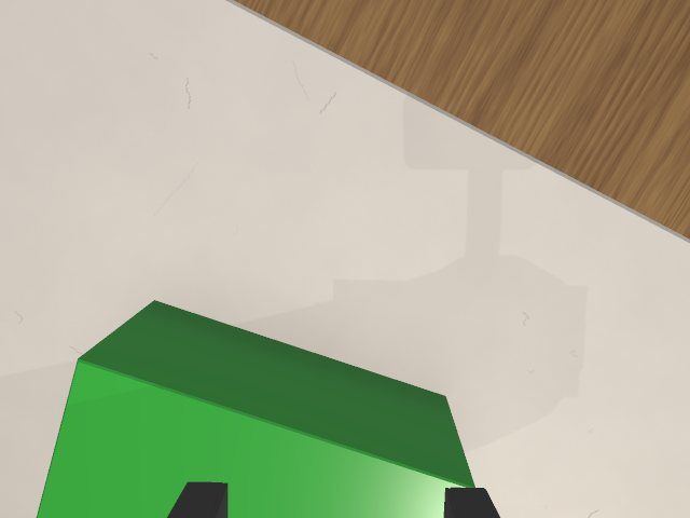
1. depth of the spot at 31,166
31.5 cm
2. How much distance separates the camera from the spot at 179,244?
32.1 cm
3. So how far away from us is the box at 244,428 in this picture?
24.1 cm
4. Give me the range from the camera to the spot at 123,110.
30.9 cm
